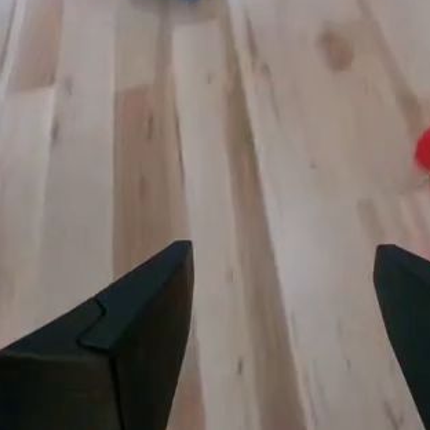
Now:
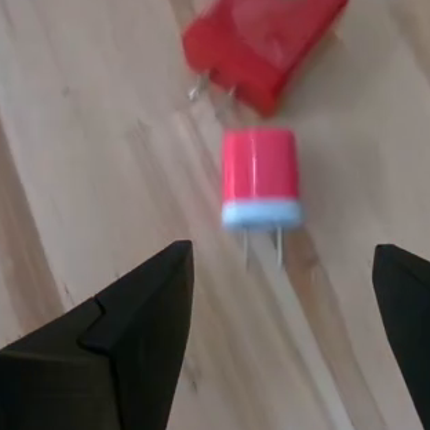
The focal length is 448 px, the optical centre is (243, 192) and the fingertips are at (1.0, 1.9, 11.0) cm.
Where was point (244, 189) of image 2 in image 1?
out of view
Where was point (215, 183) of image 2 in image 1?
out of view
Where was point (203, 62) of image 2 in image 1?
out of view
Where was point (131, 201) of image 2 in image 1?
[357, 258]
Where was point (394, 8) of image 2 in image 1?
out of view
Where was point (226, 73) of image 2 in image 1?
out of view
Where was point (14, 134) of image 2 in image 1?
[269, 190]
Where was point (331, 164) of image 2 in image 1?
out of view
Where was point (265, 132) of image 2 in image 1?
out of view
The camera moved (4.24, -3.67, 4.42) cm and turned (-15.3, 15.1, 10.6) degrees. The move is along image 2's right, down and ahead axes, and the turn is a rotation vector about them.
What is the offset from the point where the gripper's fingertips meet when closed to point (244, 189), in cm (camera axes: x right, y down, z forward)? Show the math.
Same point in image 1: out of view, so can't triangulate
Estimated depth ~ 16.0 cm
Right of the camera = (x - centre x) * depth / focal length = (244 - 243) * 16.0 / 448 = 0.0 cm
Down from the camera = (y - centre y) * depth / focal length = (189 - 192) * 16.0 / 448 = -0.1 cm
From the fingertips = (right, down, depth) - fingertips = (0.0, -0.1, 16.0) - (1.0, 1.9, 11.0) = (-1.0, -2.0, 5.0) cm
Between the fingers? no
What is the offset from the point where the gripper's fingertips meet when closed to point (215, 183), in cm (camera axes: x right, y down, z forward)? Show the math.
Same point in image 1: out of view, so can't triangulate
Estimated depth ~ 19.0 cm
Right of the camera = (x - centre x) * depth / focal length = (215 - 243) * 19.0 / 448 = -1.2 cm
Down from the camera = (y - centre y) * depth / focal length = (183 - 192) * 19.0 / 448 = -0.4 cm
From the fingertips = (right, down, depth) - fingertips = (-1.2, -0.4, 19.0) - (1.0, 1.9, 11.0) = (-2.2, -2.3, 8.0) cm
Between the fingers? no
